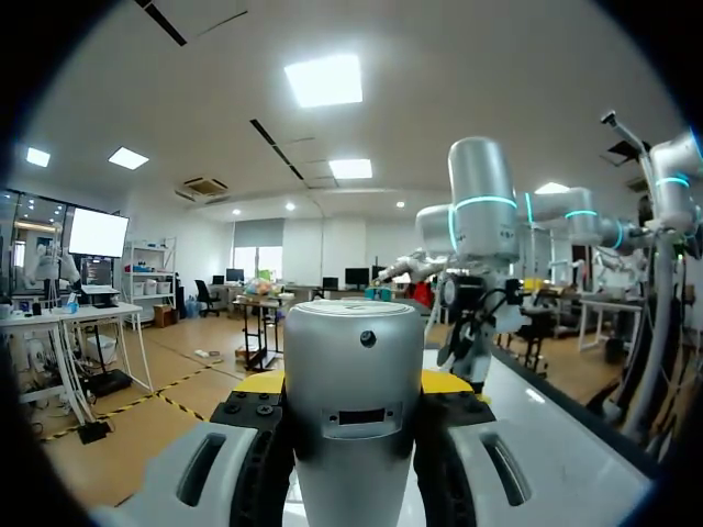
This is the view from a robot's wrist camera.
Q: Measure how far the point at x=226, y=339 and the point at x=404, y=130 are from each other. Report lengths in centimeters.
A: Around 372 centimeters, point to point.
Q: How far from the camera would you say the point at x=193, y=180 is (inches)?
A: Maybe 119 inches.
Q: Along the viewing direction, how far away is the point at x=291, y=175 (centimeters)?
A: It's about 343 centimeters away.
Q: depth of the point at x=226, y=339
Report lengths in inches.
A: Maybe 119 inches.
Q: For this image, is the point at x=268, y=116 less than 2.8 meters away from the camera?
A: Yes
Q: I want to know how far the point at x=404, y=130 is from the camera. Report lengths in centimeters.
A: 224 centimeters or so.
